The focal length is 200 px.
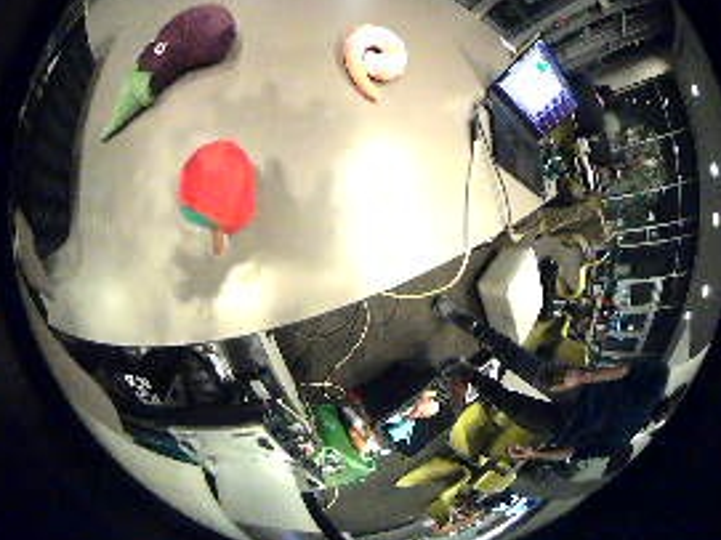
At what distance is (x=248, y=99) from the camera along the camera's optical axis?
166mm

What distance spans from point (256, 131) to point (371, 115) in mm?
166

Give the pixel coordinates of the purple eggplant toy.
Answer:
(179, 46)

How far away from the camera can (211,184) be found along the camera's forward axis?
0.417ft

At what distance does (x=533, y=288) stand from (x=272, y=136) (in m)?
1.717

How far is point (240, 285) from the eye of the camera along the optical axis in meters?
0.210

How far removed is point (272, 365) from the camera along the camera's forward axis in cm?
57.7

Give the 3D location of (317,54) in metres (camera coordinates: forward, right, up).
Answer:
(0.179, -0.073, 0.310)

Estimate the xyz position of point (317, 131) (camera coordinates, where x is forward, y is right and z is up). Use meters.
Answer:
(0.210, -0.058, 0.171)

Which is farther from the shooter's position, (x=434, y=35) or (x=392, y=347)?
(x=392, y=347)

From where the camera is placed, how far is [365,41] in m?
0.173

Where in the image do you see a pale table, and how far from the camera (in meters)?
[360, 200], 0.249 meters

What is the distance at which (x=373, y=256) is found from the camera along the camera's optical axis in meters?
0.269

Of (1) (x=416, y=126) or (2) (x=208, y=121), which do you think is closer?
(2) (x=208, y=121)

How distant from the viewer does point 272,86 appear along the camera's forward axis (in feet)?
0.564

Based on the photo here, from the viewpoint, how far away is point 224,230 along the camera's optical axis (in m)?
0.159

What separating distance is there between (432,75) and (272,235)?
43.7 cm

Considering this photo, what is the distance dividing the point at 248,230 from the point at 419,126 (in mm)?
306

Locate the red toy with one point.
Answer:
[216,187]

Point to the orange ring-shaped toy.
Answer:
(373, 57)
